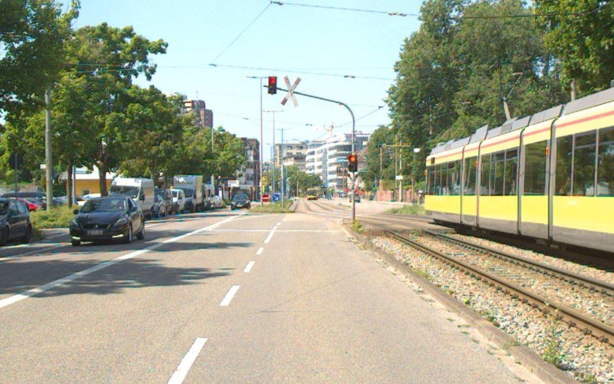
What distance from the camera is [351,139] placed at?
45734 mm

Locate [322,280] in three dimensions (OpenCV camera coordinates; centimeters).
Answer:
(27, 146, 1782)

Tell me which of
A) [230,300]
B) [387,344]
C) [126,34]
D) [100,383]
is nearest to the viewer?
[100,383]

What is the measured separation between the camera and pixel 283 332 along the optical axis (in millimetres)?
11267

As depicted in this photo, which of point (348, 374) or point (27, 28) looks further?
point (27, 28)

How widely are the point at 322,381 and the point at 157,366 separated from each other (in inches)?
60.6

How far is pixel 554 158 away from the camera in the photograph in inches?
931

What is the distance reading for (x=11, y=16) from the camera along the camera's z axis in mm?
33509

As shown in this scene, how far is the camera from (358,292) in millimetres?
15846

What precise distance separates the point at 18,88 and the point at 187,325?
91.2 ft

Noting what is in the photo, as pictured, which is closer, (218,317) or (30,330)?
(30,330)

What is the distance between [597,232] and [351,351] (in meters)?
11.7

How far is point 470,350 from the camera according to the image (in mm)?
9921

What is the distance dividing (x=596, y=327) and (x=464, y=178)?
84.2ft

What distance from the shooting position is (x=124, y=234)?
1244 inches

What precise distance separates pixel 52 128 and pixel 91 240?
2441 cm

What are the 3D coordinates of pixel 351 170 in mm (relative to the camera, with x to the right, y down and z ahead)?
(1992, -916, 45443)

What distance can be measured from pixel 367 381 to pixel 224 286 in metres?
8.63

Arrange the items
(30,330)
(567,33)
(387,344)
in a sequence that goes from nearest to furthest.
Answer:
(387,344)
(30,330)
(567,33)

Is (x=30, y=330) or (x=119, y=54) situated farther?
(x=119, y=54)

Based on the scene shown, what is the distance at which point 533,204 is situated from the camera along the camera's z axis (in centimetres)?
2559

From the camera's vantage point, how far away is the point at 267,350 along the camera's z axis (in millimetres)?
9887

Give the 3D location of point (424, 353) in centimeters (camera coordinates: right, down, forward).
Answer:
(111, 144, 964)
